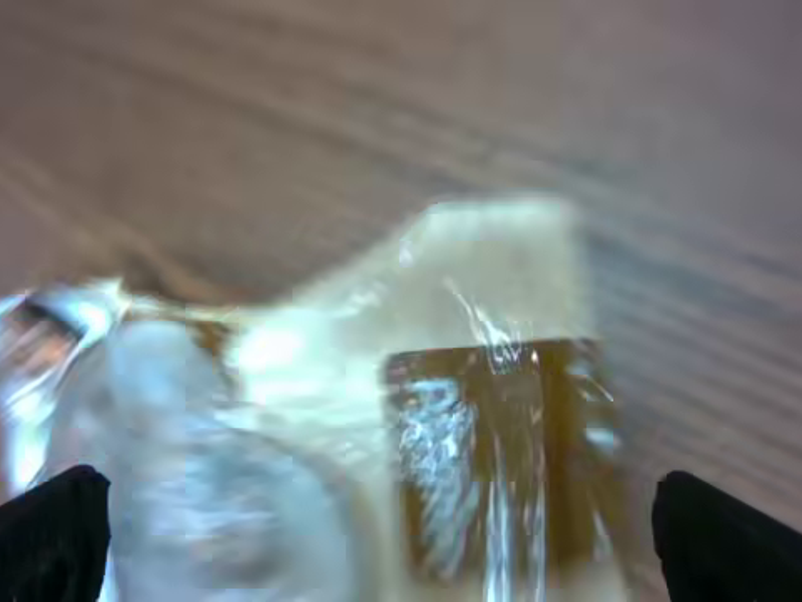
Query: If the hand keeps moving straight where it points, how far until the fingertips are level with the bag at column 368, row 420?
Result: about 99 millimetres
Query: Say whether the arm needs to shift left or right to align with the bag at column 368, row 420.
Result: left
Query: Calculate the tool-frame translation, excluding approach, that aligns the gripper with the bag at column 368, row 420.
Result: left: 11 millimetres and down: 58 millimetres
